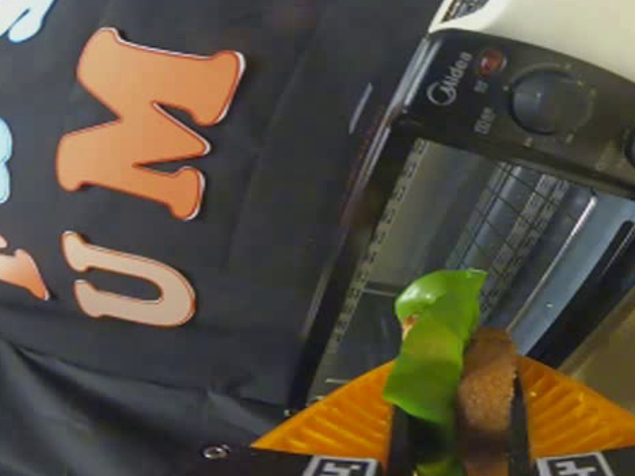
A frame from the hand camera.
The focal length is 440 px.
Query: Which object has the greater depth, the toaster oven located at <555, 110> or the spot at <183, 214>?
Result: The spot at <183, 214> is the more distant one.
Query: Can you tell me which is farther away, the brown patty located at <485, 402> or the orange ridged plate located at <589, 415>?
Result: The brown patty is the farther one.
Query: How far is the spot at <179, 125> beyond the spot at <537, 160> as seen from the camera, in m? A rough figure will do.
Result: About 0.50 m further away.
